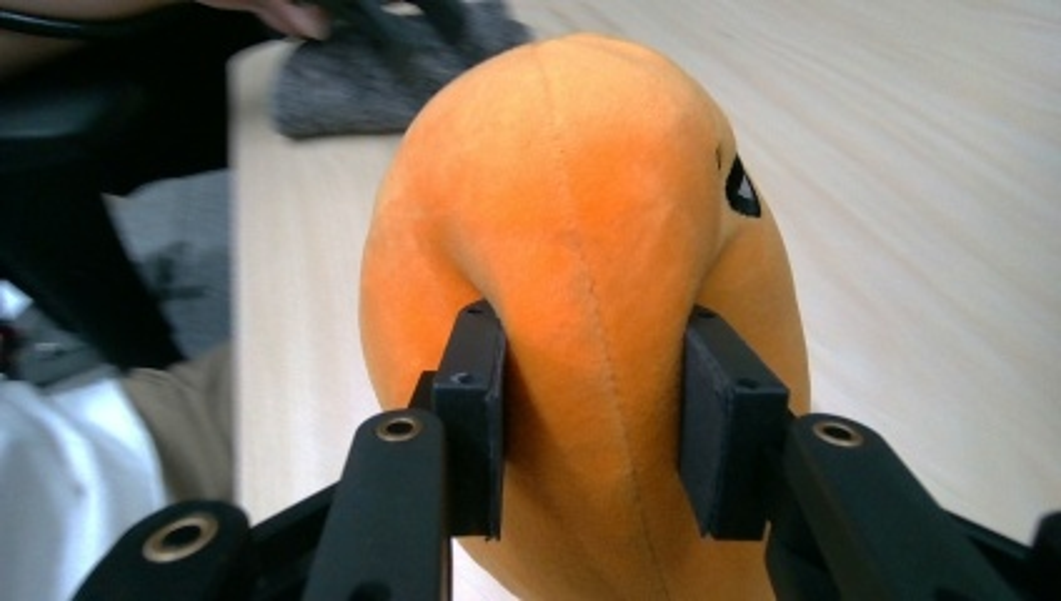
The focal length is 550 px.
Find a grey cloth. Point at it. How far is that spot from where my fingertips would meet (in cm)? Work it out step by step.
Where the fingertips would meet: at (573, 332), depth ≈ 11.2 cm
Grey cloth: at (351, 91), depth ≈ 34.3 cm
Forward = object depth − fingertip depth = 34.3 − 11.2 = 23.1 cm
Right of the fingertips ≈ -12.2 cm
Down from the fingertips ≈ -13.9 cm
Straight-line distance = √(forward² + right² + down²) = √(23.1² + (-12.2)² + (-13.9)²) = 29.6 cm
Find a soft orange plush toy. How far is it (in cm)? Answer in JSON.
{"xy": [554, 211], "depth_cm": 8.3}
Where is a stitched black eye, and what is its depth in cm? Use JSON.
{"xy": [741, 194], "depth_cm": 9.9}
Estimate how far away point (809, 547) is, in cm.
6.3
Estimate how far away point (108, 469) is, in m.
0.289
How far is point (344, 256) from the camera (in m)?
0.286
